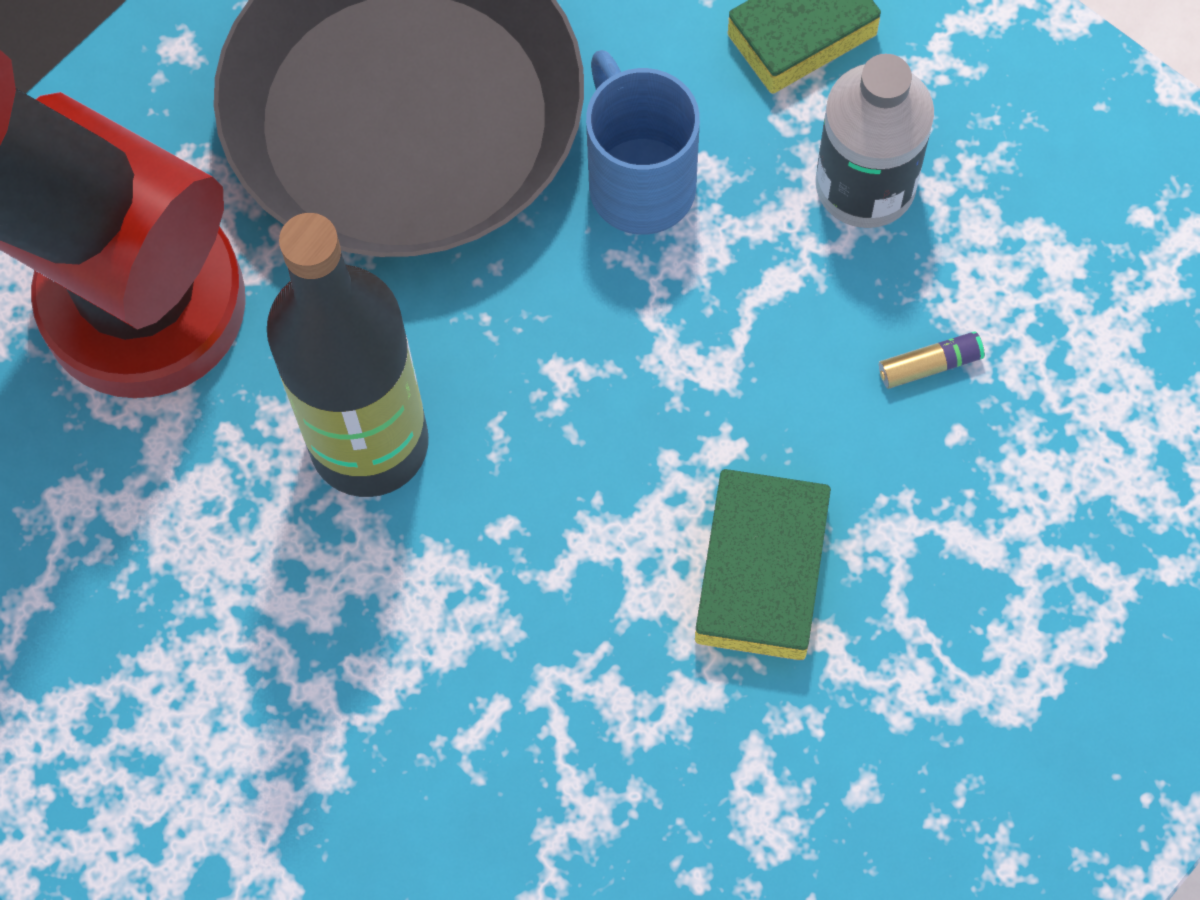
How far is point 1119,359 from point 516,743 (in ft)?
1.491

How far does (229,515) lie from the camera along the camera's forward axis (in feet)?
5.010

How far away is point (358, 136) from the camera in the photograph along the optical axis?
161.2 centimetres

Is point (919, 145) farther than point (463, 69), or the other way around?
point (463, 69)

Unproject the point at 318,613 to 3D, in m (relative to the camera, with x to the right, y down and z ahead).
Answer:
(-0.173, 0.101, 1.505)

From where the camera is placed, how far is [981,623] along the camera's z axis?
1.496 m

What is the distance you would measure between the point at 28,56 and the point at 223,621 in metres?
0.658

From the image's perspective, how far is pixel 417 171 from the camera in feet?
5.257

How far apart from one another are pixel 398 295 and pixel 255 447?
0.136 meters

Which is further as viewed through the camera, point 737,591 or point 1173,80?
point 1173,80

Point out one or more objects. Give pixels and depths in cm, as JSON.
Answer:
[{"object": "sponge", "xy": [762, 564], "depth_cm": 148.0}]

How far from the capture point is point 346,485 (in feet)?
4.965

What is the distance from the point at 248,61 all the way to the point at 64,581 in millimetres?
364

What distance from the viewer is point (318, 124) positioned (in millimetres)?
1615

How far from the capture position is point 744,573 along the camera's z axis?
1478mm

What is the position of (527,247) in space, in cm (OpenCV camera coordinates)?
(-4.7, -13.2, 158.7)

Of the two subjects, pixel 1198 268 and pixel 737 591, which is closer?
pixel 737 591

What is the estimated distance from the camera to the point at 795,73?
5.288 feet
